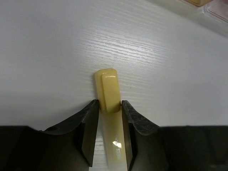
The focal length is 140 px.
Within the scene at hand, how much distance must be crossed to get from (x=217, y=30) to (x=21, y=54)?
254 millimetres

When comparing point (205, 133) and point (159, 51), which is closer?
point (205, 133)

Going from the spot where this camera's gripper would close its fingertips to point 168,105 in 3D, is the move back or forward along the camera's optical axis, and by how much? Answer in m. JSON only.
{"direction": "forward", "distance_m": 0.031}

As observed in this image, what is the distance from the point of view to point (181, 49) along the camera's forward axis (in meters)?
0.18

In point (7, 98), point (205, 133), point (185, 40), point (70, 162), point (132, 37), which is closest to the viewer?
point (205, 133)

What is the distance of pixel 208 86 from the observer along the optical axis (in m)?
0.20

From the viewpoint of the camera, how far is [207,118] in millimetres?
202

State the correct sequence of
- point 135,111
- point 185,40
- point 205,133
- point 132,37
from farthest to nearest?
point 185,40 → point 132,37 → point 135,111 → point 205,133

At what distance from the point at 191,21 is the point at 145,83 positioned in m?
0.11

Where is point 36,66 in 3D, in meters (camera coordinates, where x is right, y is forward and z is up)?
(-0.076, 0.135, 0.021)

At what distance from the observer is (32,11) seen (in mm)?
132

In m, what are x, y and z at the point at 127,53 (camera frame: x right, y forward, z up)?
(0.014, 0.162, 0.040)

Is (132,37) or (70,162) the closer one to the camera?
(70,162)

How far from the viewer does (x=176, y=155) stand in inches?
1.18

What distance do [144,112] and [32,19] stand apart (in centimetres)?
15.4

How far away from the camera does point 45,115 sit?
0.455 feet

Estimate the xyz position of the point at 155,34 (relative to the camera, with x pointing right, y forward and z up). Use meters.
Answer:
(0.050, 0.172, 0.066)

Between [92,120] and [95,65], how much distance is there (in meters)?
0.06

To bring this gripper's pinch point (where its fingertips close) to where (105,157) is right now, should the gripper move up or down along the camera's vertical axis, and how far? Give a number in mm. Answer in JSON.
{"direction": "down", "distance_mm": 62}

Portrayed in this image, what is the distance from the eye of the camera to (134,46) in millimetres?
164

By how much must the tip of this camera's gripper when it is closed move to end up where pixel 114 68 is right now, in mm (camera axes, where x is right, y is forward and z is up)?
(5, 8, 37)

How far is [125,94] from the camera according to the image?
0.534 feet

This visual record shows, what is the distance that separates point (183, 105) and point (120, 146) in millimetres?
104

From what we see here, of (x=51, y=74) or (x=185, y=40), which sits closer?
(x=51, y=74)

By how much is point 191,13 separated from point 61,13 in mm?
167

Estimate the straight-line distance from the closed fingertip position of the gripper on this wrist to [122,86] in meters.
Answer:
0.03

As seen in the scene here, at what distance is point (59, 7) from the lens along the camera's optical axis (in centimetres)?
13.9
